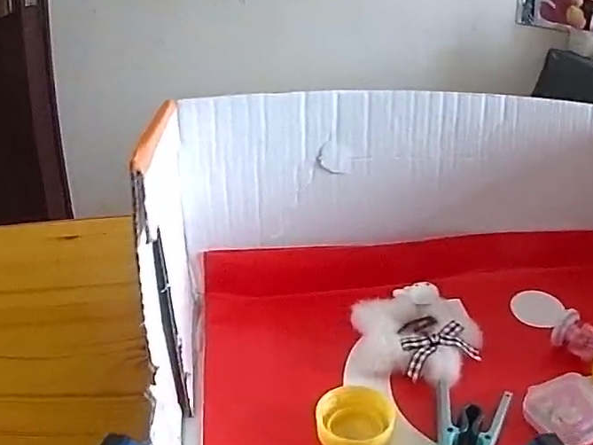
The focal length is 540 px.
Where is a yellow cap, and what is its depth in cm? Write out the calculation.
Pixel: (354, 423)
Edges: (316, 423), (396, 423)
Size in pixels = 396 − 316 = 80 px
Real size ≈ 3.1 cm
Distance = focal length × real size ÷ size in pixels = 540 × 3.1 ÷ 80 = 20.9 cm
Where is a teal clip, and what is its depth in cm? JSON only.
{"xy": [469, 444], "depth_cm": 19.4}
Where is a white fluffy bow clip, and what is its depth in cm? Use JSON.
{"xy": [413, 339], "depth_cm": 23.8}
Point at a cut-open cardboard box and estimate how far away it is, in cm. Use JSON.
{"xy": [418, 159], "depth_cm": 27.3}
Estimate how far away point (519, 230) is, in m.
0.301
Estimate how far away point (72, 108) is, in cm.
121.5
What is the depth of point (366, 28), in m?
1.185
